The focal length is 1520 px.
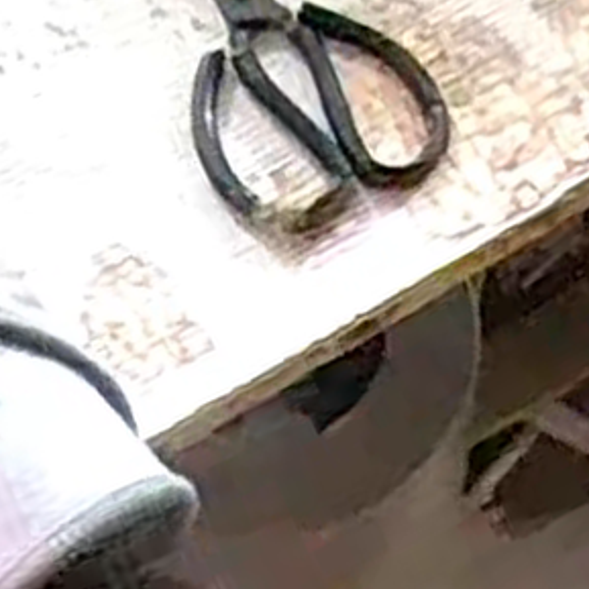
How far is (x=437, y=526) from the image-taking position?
1.247m

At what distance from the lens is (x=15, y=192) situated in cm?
64.3

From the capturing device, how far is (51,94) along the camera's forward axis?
0.668 m

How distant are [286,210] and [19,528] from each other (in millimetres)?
198

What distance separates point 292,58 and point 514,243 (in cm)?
12.7

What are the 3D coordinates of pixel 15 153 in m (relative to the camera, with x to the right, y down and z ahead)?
(-0.119, -0.060, 0.655)

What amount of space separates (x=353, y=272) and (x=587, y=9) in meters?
0.172

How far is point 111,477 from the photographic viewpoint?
0.495 metres

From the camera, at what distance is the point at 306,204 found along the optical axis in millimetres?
627

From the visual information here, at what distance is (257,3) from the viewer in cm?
67.2

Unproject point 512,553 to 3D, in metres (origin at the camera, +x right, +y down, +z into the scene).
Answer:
(0.182, 0.216, 1.261)

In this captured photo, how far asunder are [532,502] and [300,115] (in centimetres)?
70.9

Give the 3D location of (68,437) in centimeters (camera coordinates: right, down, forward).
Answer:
(-7.4, 4.7, 49.7)

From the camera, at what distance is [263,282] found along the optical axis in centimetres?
61.2

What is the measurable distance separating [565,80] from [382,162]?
90mm

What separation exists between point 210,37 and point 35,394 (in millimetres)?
232

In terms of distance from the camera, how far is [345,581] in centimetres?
121.1

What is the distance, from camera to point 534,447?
1303 mm
